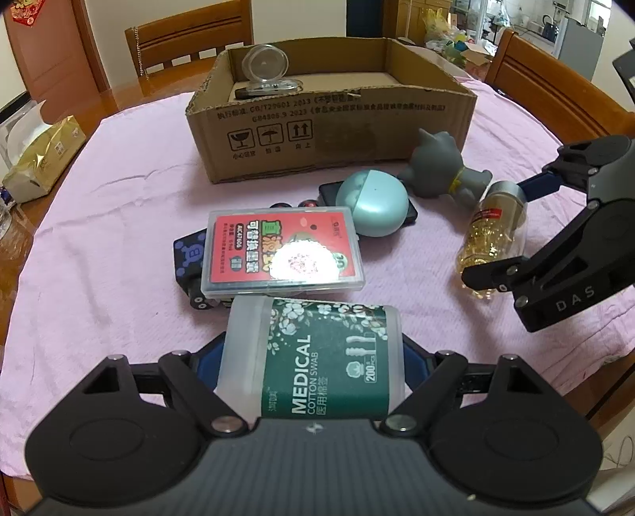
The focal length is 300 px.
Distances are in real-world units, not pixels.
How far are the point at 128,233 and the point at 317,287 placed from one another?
0.184m

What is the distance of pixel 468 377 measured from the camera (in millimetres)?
83

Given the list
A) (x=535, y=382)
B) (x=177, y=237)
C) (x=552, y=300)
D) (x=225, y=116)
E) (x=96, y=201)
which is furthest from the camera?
(x=96, y=201)

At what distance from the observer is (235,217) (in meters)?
0.170

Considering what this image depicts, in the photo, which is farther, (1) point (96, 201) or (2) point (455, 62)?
(2) point (455, 62)

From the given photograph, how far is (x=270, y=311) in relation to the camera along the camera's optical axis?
0.132 metres

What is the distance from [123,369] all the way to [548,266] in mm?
182

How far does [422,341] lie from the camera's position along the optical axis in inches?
6.66

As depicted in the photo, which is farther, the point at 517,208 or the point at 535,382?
the point at 517,208

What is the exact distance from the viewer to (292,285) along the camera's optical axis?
5.98 inches

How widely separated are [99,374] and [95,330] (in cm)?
13.8

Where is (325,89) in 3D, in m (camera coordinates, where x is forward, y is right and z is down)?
(0.345, 0.016, -0.237)

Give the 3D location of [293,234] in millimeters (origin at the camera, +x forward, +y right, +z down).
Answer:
(167, -12, -18)

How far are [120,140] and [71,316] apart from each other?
0.275 m

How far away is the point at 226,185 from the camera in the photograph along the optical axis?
0.824 ft

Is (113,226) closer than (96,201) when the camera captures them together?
Yes

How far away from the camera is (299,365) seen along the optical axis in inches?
4.67

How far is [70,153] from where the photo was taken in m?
0.313

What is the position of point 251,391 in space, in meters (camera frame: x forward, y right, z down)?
(0.112, -0.025, 0.051)

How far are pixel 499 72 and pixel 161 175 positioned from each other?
70.1 centimetres

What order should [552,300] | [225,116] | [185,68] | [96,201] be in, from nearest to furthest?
[552,300], [225,116], [96,201], [185,68]

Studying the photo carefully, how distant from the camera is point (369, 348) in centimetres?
12.3

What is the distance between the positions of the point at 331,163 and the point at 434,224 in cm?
10.5
